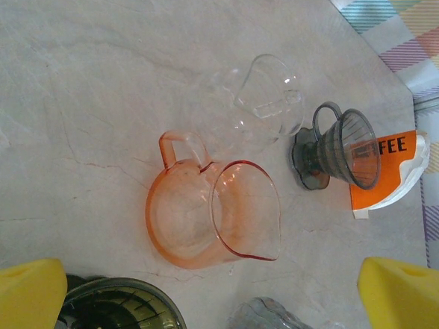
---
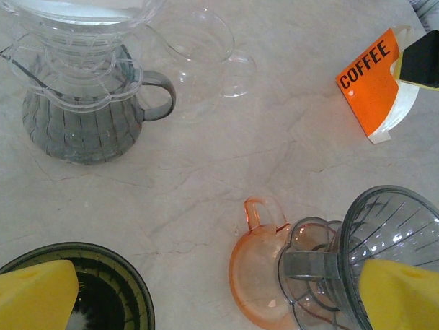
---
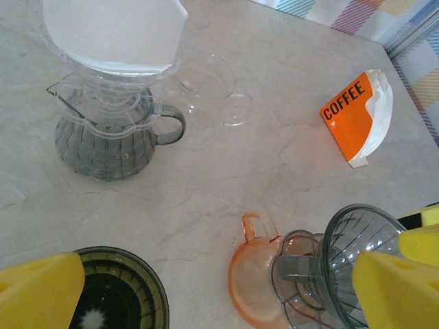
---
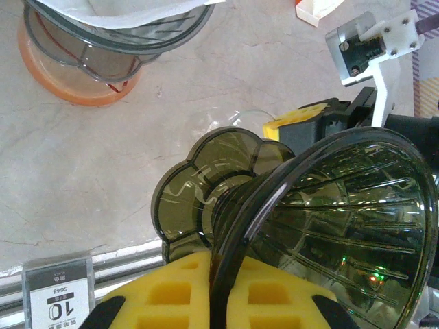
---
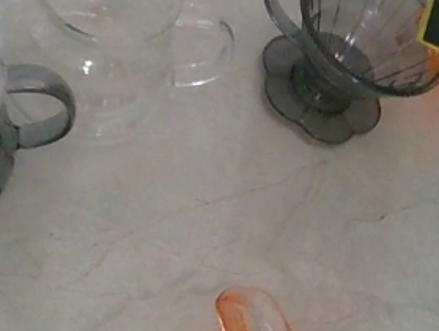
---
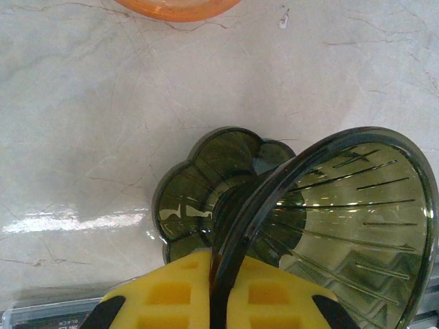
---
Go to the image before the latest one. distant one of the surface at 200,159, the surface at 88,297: surface at 200,159
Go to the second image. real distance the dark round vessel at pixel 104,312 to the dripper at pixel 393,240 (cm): 21.9
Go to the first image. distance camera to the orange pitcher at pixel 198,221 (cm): 29.9
